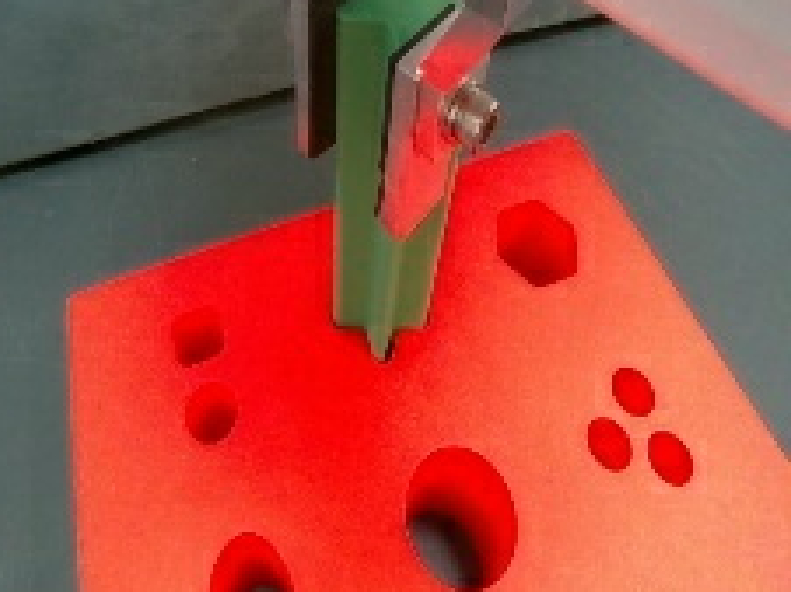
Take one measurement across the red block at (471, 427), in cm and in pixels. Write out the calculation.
Actual size ≈ 24.1 cm
Endpoints: (75, 427), (761, 427)
Apparent size = 761 - 75 = 686 px
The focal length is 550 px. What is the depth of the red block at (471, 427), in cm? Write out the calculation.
Distance from the camera = focal length * actual size / apparent size = 550 * 24.1 / 686 = 19.3 cm
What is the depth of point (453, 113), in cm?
11.4
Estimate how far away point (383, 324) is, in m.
0.19
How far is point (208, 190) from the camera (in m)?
0.31
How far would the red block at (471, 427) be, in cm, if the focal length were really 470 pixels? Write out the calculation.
Distance from the camera = focal length * actual size / apparent size = 470 * 24.1 / 686 = 16.5 cm
